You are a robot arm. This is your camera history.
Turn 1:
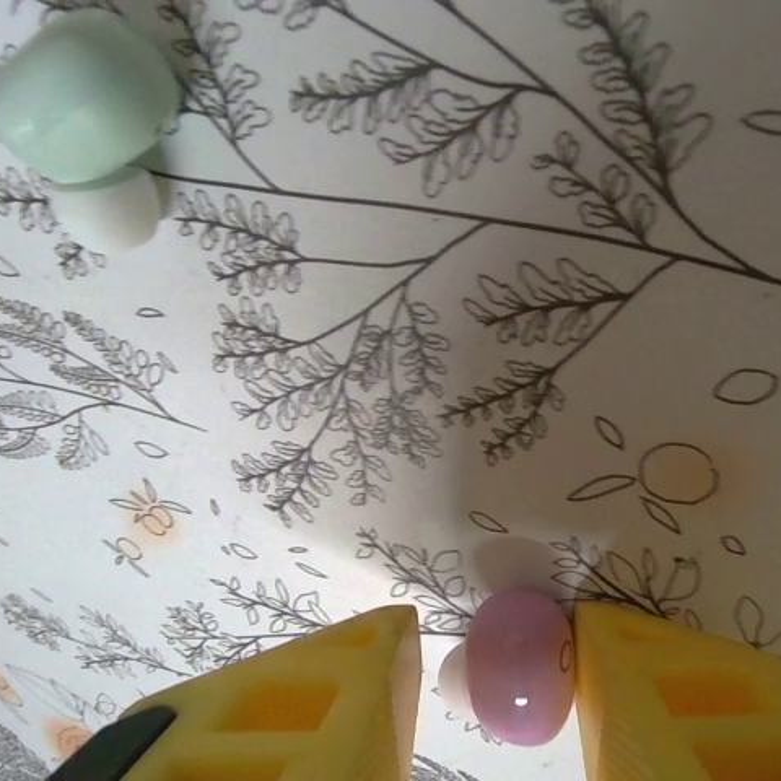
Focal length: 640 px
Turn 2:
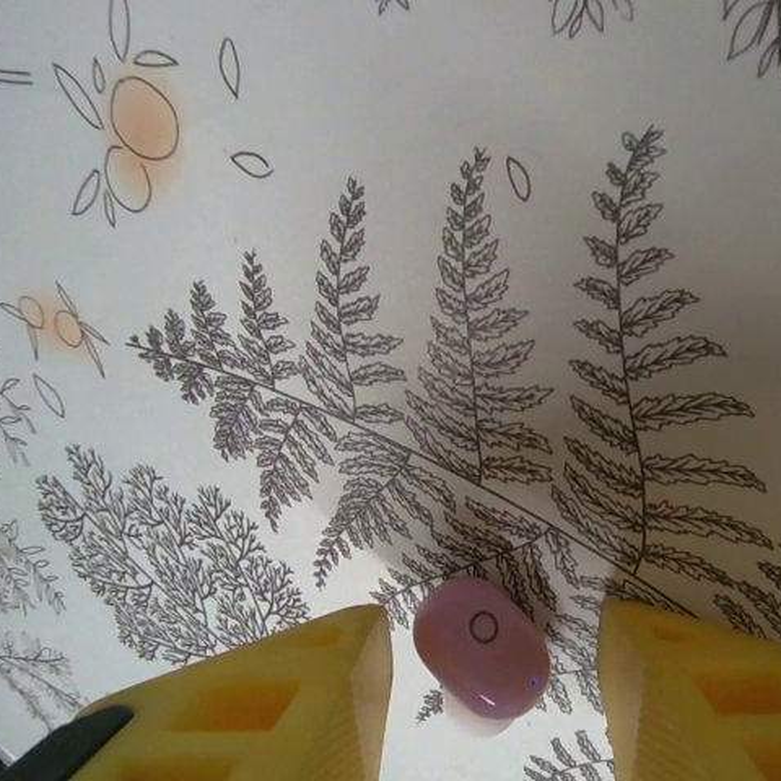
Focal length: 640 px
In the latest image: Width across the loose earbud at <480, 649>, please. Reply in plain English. It's about 22 mm across.
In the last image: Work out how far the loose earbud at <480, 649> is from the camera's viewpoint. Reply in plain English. Looks like 87 mm.
